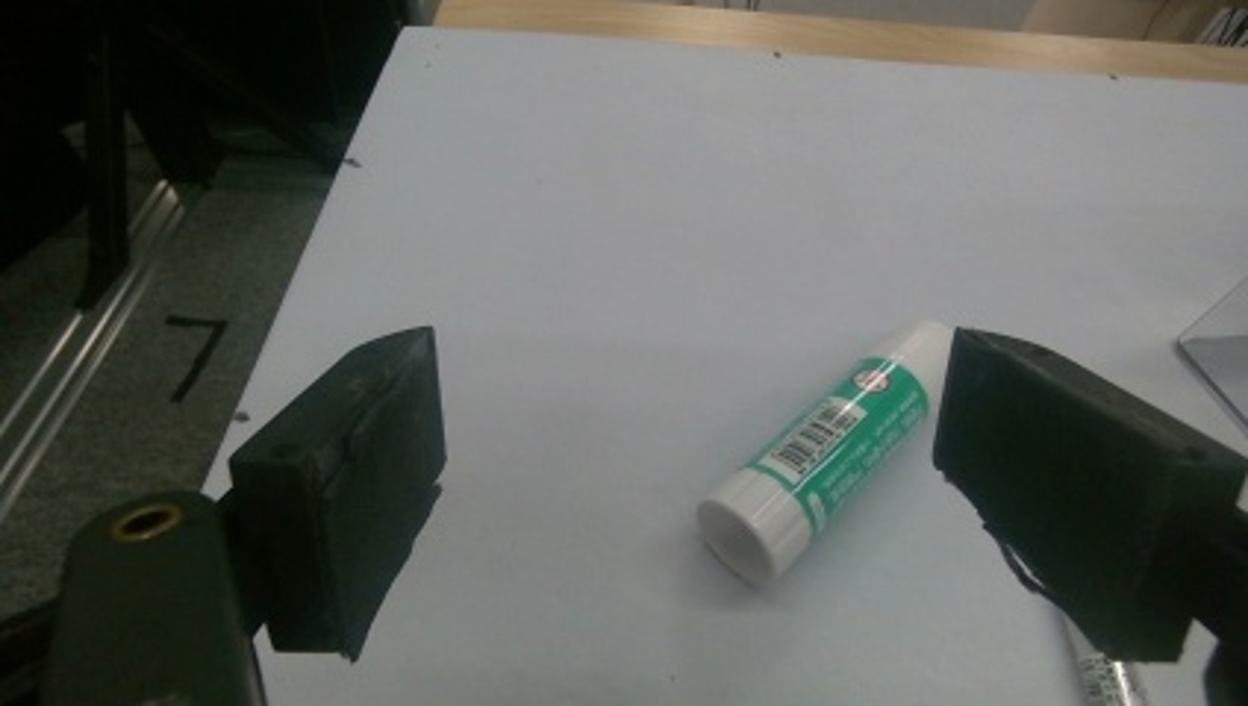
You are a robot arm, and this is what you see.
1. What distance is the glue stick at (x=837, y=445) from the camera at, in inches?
It's 6.5 inches away.
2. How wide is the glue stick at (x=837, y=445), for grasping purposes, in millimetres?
It measures about 22 millimetres.
